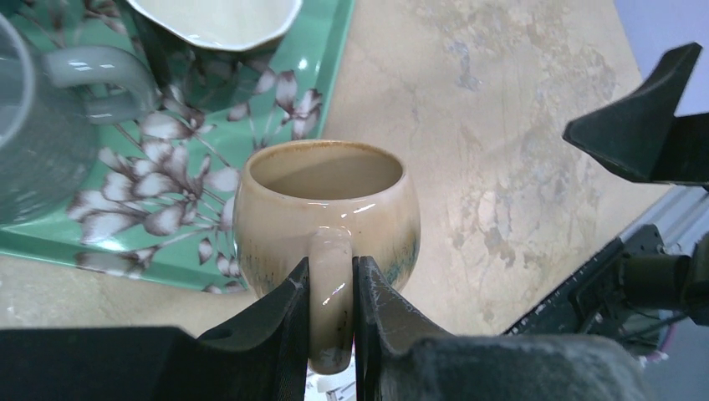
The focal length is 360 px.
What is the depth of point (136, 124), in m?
0.236
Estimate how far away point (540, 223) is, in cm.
40.0
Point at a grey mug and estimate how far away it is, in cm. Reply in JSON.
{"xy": [48, 133], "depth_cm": 16.0}
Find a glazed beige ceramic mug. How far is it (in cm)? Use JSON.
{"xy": [326, 205], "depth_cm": 14.9}
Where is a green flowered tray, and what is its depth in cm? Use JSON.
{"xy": [141, 227], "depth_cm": 22.9}
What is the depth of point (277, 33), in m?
0.166
